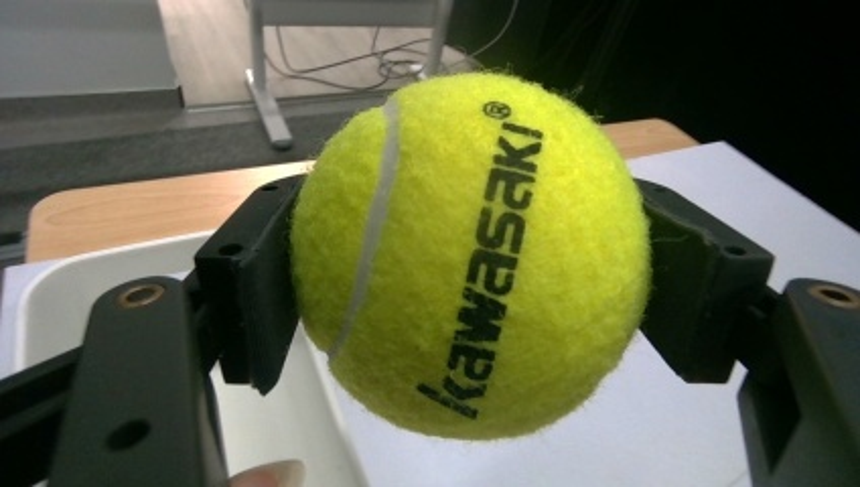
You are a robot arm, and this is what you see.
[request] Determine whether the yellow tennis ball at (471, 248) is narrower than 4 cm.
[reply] No.
